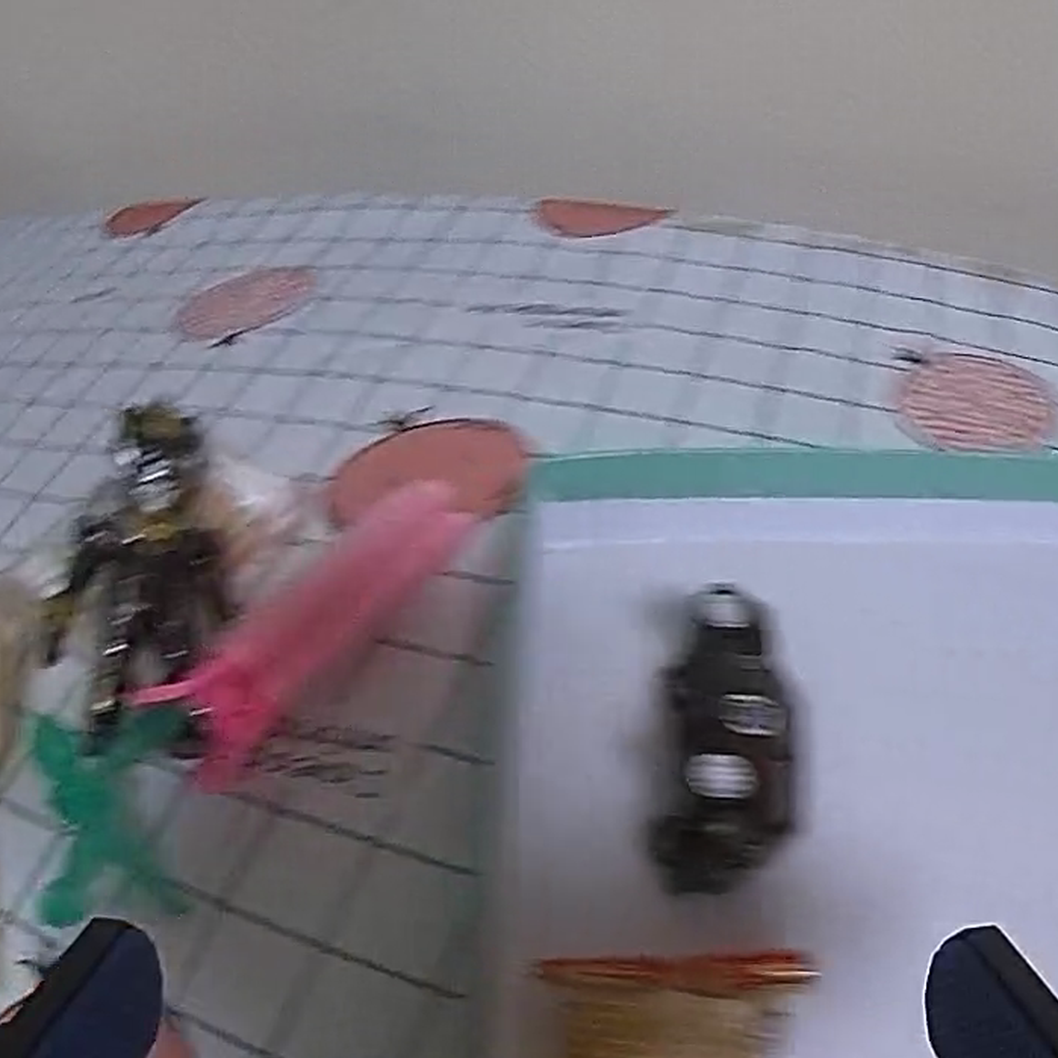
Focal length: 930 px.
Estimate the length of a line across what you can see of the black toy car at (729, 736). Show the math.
Actual span ~ 6.8 cm
Edges: (718, 892), (740, 590)
Span in pixels = sqrt((740 - 718)**2 + (892 - 590)**2) = 303 px
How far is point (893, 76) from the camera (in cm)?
36.4
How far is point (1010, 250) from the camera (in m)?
0.402
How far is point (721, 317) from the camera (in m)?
0.351
